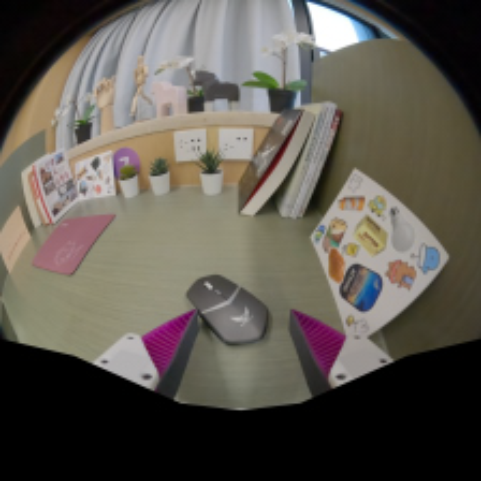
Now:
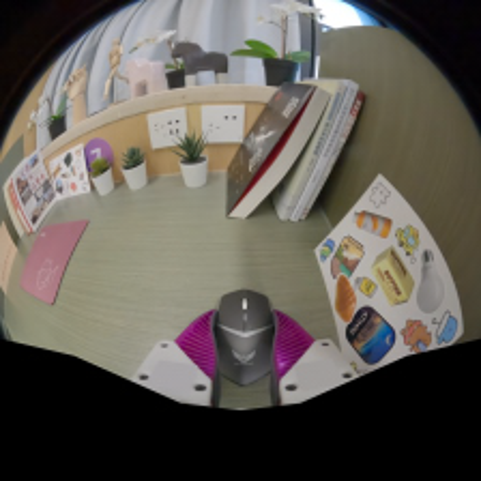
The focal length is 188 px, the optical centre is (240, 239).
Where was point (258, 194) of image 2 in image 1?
[263, 195]
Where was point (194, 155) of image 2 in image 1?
[212, 168]
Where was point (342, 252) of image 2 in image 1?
[331, 231]
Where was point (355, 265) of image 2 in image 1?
[341, 237]
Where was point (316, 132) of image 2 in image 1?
[306, 144]
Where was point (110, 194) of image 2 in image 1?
[135, 198]
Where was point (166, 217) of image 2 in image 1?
[188, 214]
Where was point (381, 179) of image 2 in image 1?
[355, 171]
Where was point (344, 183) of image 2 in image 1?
[332, 185]
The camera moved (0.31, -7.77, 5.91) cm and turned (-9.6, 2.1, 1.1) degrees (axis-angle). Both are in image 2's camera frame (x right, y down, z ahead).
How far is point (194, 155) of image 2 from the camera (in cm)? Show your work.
Match in image 1: (212, 168)
Lens distortion: too large to triangulate
Depth by eye ~ 34.2 cm
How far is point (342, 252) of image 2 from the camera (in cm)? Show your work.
Match in image 1: (331, 231)
Lens distortion: too large to triangulate
Depth by eye ~ 21.3 cm
